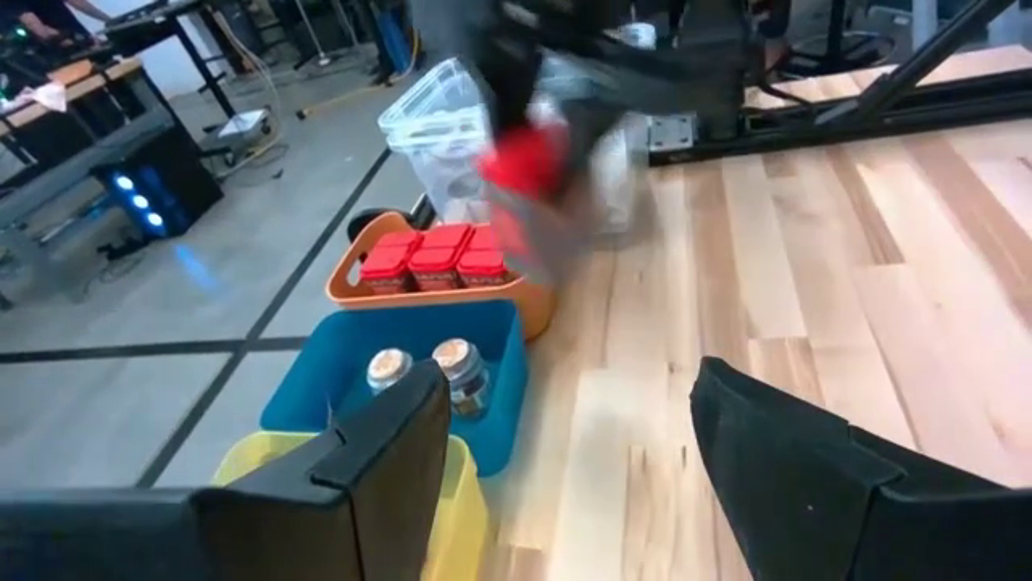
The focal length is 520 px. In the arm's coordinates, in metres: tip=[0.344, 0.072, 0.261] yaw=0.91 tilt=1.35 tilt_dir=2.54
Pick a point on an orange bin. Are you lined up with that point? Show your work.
Orange bin: at (532, 300)
Going straight down, the gripper lands: below the image
Error right in the image ≈ -0.047 m
Error up in the image ≈ 0.302 m
Image right, in the arm's axes = (cos(yaw), sin(yaw)) = (cos(0.91), sin(0.91)) = (0.614, 0.790)
Image up, in the arm's axes = (-sin(yaw), cos(yaw)) = (-0.790, 0.614)
Move = error right × image right + error up × image up = -0.047 × (0.614, 0.790) + 0.302 × (-0.790, 0.614) = (-0.267, 0.148) m
Target = tip + move = (0.344, 0.072) + (-0.267, 0.148) = (0.077, 0.220) m
Distance to move = √((-0.267)² + 0.148²) = 0.305 m
Lined up (within 0.02 m)? 0.305 ≥ 0.02, so no
